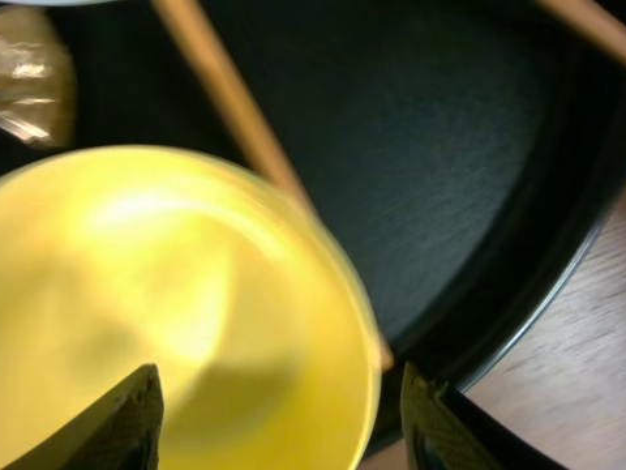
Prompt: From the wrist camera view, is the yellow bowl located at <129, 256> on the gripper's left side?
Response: yes

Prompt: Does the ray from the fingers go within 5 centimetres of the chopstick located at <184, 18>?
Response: no

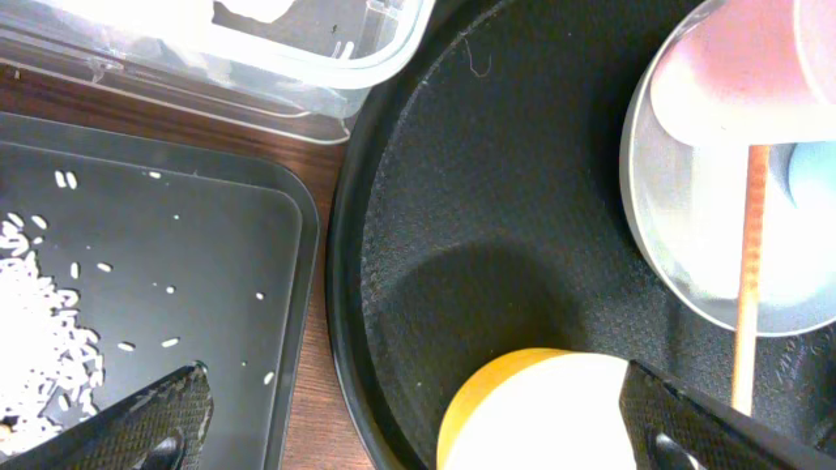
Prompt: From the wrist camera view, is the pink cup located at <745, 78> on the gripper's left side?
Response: no

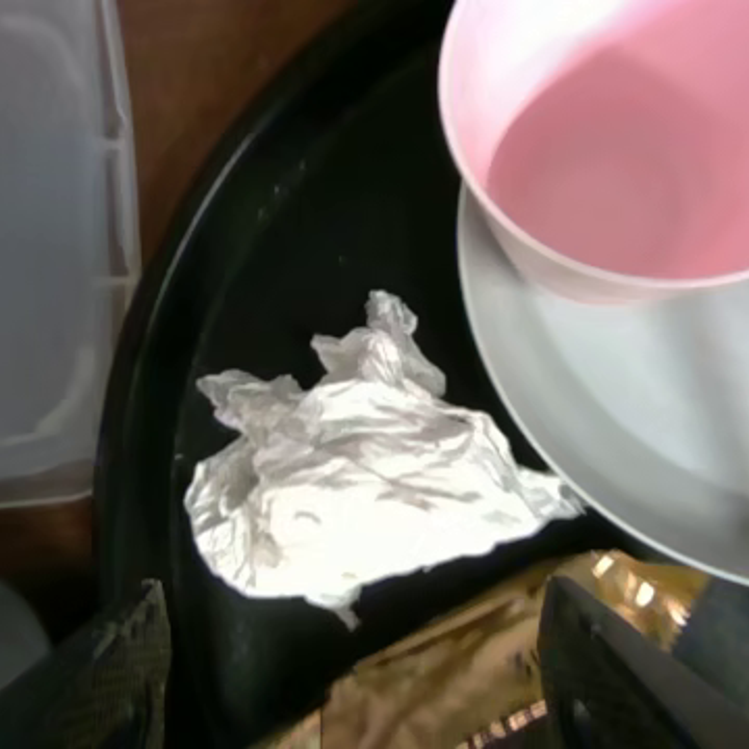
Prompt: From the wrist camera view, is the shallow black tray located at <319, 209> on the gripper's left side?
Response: yes

